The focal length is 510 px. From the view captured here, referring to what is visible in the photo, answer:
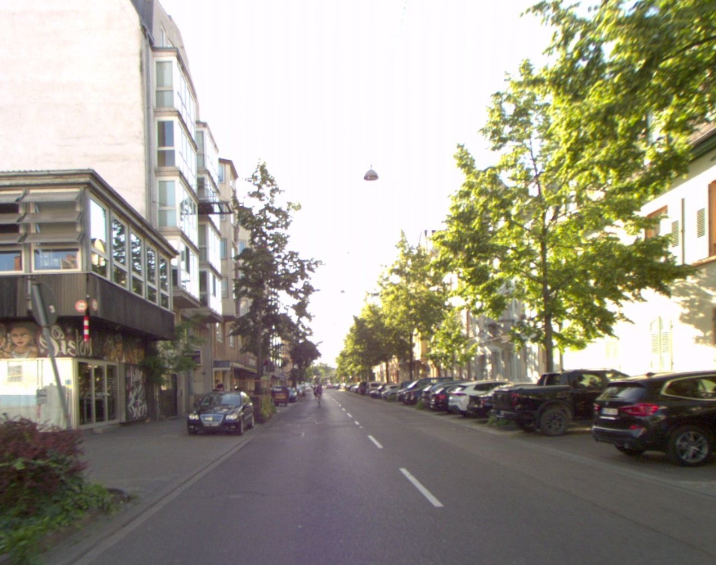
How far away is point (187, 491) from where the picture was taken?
7.80 meters

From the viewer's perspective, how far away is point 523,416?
45.8 feet

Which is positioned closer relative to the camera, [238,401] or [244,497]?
[244,497]

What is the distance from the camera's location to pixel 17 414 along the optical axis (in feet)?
47.6

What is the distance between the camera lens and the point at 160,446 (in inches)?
517

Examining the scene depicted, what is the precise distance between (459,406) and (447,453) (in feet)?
33.1

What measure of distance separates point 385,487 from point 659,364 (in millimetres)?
15941

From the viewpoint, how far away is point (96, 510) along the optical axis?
5.62 metres

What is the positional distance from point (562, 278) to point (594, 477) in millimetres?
10211

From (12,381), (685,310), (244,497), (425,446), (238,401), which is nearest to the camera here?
(244,497)

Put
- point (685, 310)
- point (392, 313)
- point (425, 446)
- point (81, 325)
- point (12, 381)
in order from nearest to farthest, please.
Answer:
point (425, 446) < point (12, 381) < point (81, 325) < point (685, 310) < point (392, 313)

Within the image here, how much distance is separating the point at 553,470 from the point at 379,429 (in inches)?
356

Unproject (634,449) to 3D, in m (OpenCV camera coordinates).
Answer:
(4.82, 2.95, 9.01)

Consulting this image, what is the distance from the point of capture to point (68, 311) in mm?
13310

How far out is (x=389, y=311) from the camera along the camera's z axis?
141 ft

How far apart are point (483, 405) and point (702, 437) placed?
33.9 ft

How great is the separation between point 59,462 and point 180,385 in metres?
21.4

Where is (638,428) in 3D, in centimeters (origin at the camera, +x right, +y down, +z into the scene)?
(490, 259, 912)

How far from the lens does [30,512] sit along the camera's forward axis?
475 centimetres

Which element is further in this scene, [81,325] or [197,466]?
[81,325]

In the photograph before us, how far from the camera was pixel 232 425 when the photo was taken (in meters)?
15.1

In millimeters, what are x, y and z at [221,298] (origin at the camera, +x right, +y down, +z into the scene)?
(-8755, 1076, 32295)

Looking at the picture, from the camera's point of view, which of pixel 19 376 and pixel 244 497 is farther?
pixel 19 376
